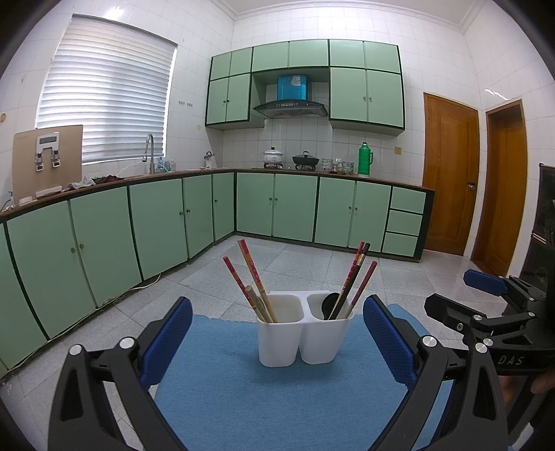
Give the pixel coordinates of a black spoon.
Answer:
(330, 304)

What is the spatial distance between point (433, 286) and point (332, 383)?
1720 millimetres

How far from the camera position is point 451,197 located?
77.70 inches

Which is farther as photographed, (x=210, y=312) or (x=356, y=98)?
(x=356, y=98)

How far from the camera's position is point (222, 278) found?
61.45 inches

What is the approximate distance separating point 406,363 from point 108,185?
1.403 meters

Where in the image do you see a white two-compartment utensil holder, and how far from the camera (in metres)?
(302, 333), 0.298 metres

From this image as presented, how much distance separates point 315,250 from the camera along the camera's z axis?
215.0 centimetres

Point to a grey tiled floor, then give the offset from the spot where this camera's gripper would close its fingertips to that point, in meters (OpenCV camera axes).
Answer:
(312,264), offset (0.315, 0.211, 1.729)

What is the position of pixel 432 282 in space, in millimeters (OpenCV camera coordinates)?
(1398, 416, 1512)

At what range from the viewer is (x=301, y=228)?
7.310ft

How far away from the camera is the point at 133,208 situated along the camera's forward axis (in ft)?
3.757

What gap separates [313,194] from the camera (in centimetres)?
207.0

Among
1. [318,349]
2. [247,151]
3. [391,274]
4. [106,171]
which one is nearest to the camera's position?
[318,349]

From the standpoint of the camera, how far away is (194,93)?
6.531 feet

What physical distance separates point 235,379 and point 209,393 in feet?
0.172

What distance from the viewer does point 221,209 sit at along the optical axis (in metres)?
2.156

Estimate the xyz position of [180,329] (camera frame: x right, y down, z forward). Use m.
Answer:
(-0.049, 0.047, 0.092)

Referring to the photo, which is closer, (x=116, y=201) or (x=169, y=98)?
(x=116, y=201)

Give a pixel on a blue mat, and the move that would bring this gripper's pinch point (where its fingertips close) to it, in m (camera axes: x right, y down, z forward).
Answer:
(264, 392), offset (-0.020, 0.214, 0.142)

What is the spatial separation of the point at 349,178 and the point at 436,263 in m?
1.370
